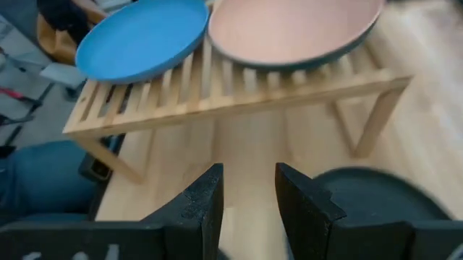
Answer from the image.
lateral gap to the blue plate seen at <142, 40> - left 5.6 in
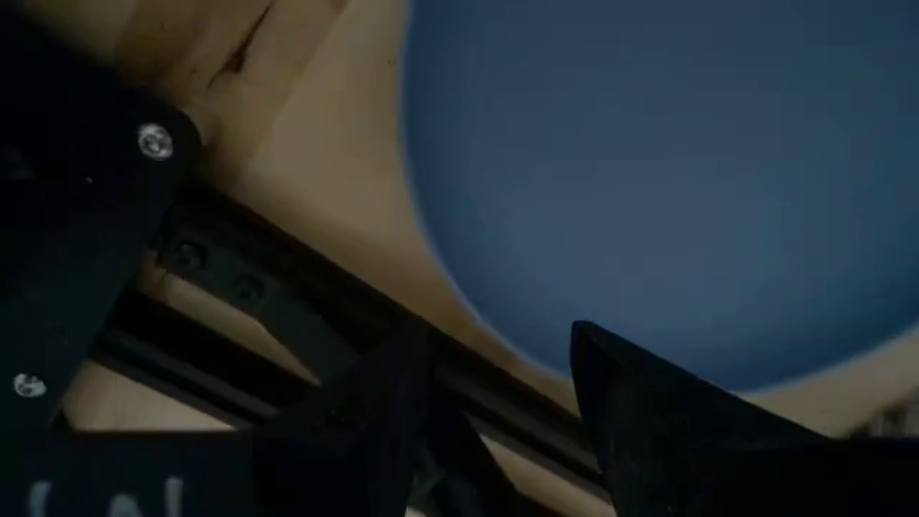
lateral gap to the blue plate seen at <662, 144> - right 2.2 in
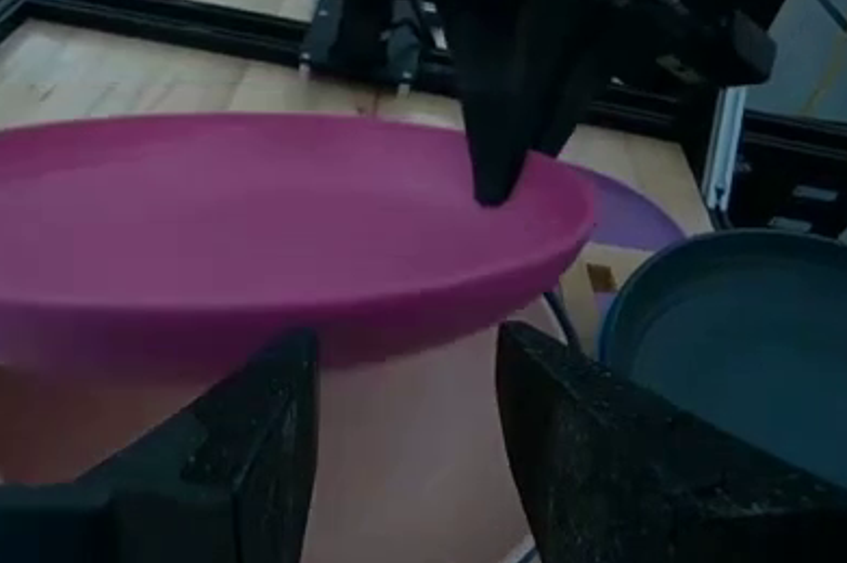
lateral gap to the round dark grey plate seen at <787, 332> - right 6.0 in
